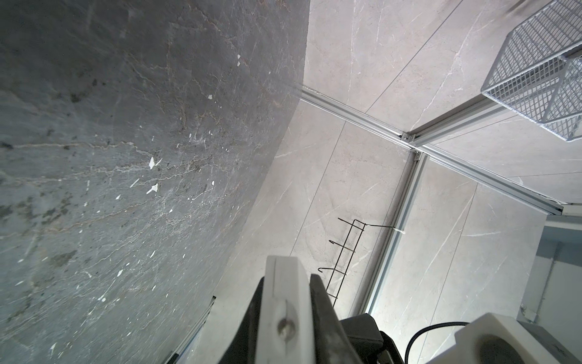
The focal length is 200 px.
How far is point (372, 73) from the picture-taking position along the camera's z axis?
0.516 meters

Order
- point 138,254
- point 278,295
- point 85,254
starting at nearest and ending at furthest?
1. point 278,295
2. point 85,254
3. point 138,254

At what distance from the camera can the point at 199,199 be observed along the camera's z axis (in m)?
0.259

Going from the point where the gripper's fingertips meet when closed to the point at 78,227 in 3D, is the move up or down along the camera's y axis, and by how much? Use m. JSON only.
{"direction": "up", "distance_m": 0.020}

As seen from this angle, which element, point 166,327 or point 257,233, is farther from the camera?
point 257,233

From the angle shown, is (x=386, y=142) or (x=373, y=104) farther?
(x=386, y=142)

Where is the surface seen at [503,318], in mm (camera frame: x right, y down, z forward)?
(116, 75, 111)

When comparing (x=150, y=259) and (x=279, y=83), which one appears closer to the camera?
(x=150, y=259)

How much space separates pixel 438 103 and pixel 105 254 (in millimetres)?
661

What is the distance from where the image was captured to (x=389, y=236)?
2.258 feet

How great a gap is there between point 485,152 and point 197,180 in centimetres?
78.7

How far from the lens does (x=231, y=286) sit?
0.696 m

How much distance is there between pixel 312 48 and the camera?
525 mm

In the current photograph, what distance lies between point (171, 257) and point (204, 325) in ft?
1.951

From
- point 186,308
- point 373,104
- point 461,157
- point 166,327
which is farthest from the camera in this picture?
point 461,157

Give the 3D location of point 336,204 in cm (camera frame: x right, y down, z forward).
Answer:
(16.1, 10.6, 72.2)

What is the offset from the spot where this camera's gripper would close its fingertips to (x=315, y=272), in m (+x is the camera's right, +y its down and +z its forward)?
(0.084, 0.268, 0.600)

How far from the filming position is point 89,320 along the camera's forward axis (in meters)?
0.160

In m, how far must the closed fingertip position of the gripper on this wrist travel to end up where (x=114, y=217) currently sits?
0.133

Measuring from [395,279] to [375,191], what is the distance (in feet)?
0.927

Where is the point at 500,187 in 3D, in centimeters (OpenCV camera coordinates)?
(73.0, 4.9, 70.7)

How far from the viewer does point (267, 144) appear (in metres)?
0.503

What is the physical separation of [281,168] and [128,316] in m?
0.562

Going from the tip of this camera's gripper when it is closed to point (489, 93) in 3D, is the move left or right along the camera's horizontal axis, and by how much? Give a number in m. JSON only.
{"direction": "right", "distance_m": 0.274}

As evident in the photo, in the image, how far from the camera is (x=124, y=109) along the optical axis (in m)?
0.117

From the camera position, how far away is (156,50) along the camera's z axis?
121mm

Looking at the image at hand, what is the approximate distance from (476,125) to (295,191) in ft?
1.755
